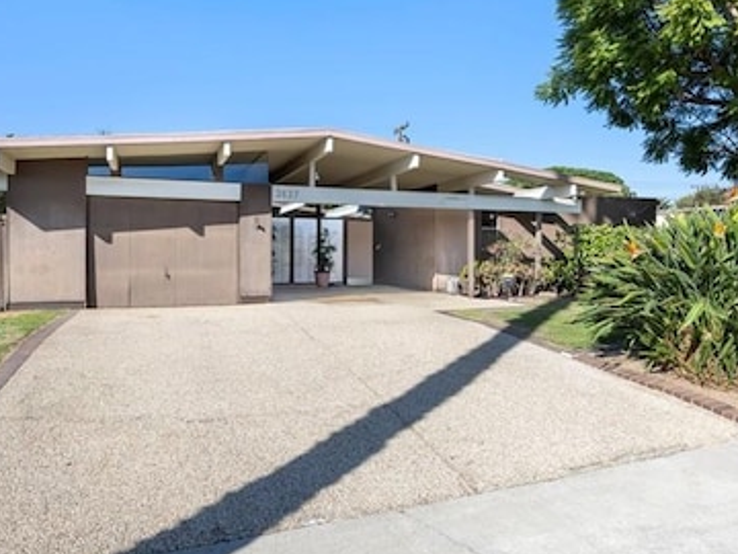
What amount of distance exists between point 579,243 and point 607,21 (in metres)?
5.23

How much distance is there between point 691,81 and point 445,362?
958 centimetres

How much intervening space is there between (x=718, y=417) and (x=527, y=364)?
2.15m

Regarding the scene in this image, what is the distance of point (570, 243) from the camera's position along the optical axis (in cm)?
1492

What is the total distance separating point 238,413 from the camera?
5.06m

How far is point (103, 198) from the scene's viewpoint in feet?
35.6

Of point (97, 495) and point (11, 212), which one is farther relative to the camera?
point (11, 212)

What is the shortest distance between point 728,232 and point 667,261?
2.40 feet

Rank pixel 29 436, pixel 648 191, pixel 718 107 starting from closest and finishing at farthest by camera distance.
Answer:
pixel 29 436 → pixel 718 107 → pixel 648 191

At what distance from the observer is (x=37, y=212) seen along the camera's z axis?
10.3 metres

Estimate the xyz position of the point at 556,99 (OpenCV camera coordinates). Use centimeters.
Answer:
(441, -422, 1348)

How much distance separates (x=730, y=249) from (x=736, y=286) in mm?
581

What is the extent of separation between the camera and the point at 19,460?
380 centimetres

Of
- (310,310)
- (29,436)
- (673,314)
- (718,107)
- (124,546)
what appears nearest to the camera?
(124,546)

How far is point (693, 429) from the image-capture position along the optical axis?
5134mm

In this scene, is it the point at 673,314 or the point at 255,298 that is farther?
the point at 255,298

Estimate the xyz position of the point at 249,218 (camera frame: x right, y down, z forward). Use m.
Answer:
(-2.61, -1.28, 12.00)

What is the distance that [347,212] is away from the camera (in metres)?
18.1

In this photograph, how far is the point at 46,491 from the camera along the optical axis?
342cm

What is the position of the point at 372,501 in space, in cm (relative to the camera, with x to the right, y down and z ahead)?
(1, 138, 357)

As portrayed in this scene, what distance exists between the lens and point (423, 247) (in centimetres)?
1629

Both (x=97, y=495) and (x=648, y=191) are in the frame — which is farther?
(x=648, y=191)

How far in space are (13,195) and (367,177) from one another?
866 cm
